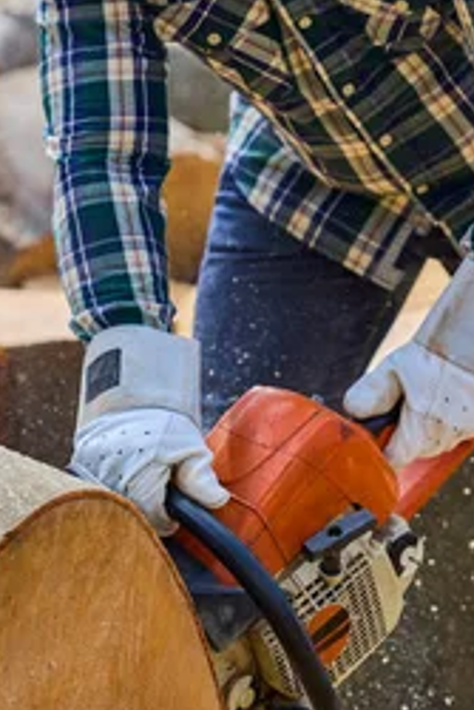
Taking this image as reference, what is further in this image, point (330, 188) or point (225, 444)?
point (330, 188)

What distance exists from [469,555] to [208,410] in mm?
1301

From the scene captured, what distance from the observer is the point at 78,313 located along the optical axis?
5639 millimetres

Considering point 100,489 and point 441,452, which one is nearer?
point 100,489

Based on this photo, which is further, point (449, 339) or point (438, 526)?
point (438, 526)

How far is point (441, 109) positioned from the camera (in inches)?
233

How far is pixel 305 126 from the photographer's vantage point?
19.7 feet

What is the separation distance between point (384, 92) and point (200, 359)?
0.49 m

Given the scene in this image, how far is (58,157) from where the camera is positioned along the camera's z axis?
18.8ft

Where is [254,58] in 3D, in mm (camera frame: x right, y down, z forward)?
(22, -383, 5792)

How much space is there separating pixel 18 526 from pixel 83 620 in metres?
0.23

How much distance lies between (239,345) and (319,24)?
0.73 m

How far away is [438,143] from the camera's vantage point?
5.97 meters

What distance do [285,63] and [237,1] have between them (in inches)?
6.4

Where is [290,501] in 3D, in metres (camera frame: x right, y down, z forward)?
(0.06, 0.17, 5.15)

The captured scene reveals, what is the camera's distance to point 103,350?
5526 millimetres

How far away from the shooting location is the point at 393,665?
7479 millimetres

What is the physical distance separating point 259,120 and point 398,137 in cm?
55

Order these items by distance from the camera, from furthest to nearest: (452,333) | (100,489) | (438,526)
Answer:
(438,526) > (452,333) > (100,489)

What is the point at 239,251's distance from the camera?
21.0 ft

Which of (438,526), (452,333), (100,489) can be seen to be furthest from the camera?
(438,526)

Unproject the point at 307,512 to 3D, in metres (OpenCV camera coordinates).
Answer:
(0.08, 0.18, 5.17)

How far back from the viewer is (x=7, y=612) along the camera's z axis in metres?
4.40
